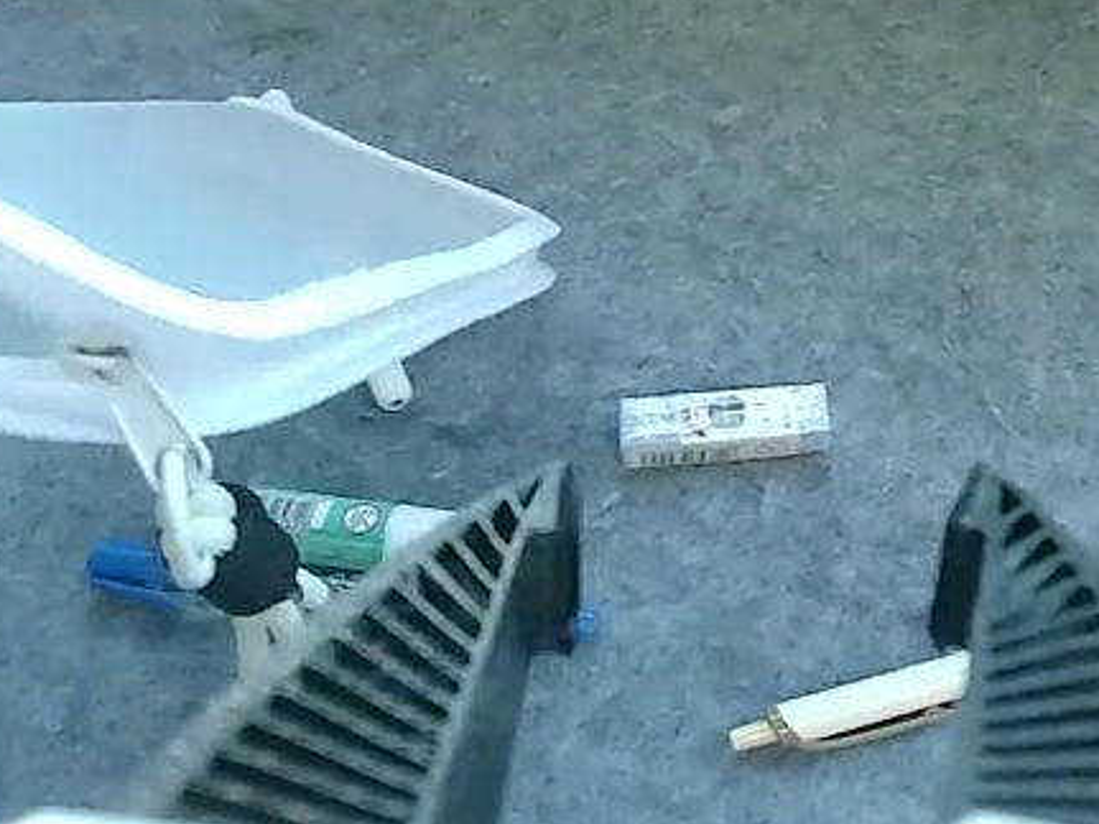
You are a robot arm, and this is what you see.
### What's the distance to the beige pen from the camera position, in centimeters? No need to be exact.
29

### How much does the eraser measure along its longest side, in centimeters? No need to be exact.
6

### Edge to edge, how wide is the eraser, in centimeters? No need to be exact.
2

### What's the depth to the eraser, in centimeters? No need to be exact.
33

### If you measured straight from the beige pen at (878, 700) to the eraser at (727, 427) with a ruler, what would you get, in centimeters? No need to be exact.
8

